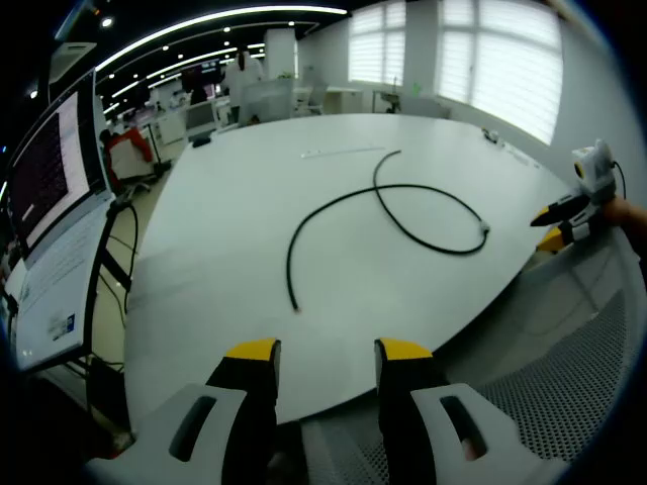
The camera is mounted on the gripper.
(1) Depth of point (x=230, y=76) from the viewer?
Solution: approximately 183.4 cm
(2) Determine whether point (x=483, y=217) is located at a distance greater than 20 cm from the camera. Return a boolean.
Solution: true
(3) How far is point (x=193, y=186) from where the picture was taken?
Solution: approximately 50.3 cm
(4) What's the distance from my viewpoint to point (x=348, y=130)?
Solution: approximately 82.4 cm
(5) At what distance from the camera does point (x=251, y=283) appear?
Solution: approximately 28.7 cm
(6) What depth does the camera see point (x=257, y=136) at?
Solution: approximately 79.4 cm
